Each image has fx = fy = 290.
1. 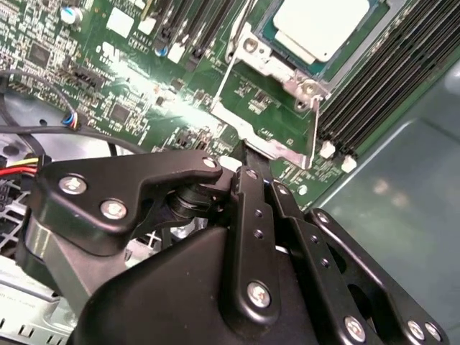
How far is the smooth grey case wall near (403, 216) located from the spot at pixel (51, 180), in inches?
Roughly 7 in.
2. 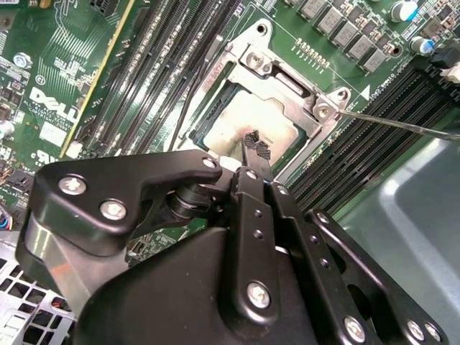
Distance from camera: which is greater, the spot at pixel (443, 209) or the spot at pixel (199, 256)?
The spot at pixel (443, 209).
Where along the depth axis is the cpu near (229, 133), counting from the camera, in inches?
Roughly 6 in.
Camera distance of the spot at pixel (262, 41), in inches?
Roughly 6 in.
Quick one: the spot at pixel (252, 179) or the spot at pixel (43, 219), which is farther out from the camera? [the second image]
The spot at pixel (252, 179).
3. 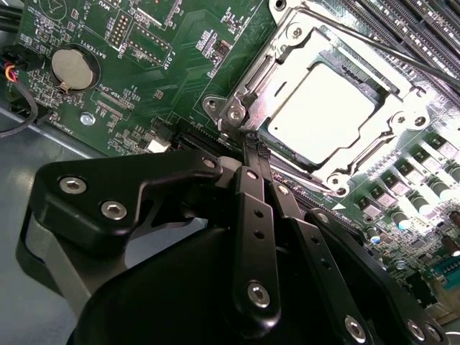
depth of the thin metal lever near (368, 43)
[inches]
Roughly 5 in.
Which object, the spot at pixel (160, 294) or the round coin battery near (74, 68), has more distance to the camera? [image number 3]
The round coin battery near (74, 68).
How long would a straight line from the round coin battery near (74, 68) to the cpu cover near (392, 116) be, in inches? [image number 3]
Roughly 6 in.
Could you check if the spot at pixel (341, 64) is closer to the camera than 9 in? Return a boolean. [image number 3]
True
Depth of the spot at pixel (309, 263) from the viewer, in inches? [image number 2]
Roughly 3 in.
